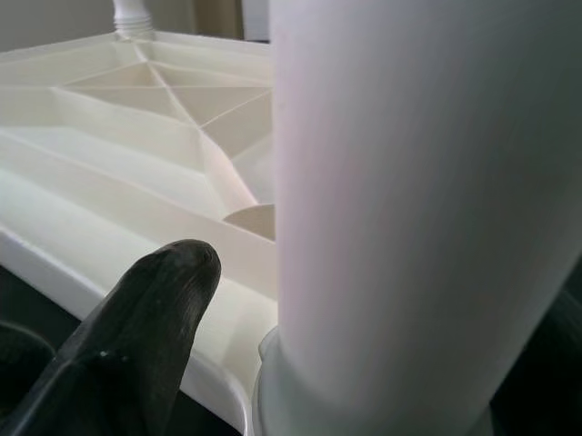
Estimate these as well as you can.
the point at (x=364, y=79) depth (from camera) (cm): 4.4
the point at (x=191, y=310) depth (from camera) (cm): 7.4
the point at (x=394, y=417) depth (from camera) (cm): 6.2
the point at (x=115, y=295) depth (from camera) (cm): 6.6
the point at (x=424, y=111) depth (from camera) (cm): 4.4
